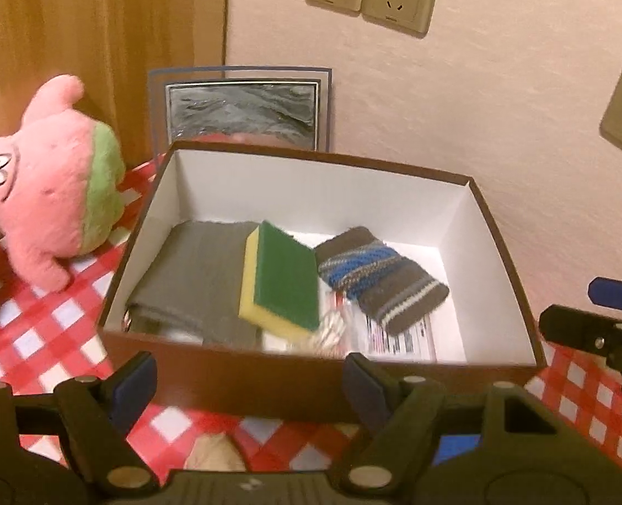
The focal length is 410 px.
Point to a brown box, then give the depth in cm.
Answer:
(301, 388), 28.6 cm

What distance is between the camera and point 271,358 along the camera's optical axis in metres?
0.252

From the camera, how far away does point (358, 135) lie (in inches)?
20.48

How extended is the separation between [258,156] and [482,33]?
0.274 metres

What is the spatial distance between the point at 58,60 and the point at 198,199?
0.235m

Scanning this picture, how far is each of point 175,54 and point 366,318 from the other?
42.2 centimetres

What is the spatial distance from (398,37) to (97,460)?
47.3 centimetres

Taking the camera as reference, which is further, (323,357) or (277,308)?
(277,308)

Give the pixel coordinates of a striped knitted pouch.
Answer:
(378, 278)

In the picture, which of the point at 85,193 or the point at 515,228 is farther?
the point at 515,228

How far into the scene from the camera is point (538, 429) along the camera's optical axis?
0.075 m

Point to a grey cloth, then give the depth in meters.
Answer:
(190,278), 0.360 meters

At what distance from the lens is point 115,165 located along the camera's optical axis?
0.399m

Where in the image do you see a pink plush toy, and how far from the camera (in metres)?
(41, 184), 0.318 metres

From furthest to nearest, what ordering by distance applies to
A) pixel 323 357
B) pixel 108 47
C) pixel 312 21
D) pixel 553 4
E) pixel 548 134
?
1. pixel 312 21
2. pixel 108 47
3. pixel 548 134
4. pixel 553 4
5. pixel 323 357

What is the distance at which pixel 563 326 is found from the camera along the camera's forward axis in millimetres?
177

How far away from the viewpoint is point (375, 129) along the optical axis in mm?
501

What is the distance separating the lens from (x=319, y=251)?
0.452m

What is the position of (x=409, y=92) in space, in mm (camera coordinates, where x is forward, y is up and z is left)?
(444, 184, -118)

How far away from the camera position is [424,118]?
1.479 ft

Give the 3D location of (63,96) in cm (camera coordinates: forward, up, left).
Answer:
(35.6, 17.0, 25.6)
